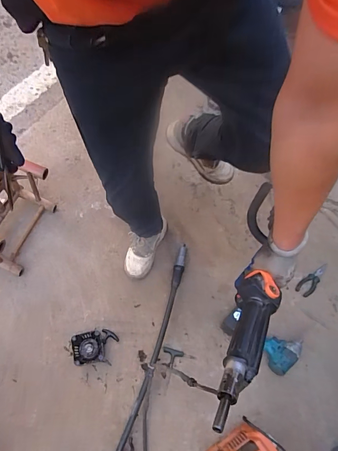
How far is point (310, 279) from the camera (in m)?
1.110
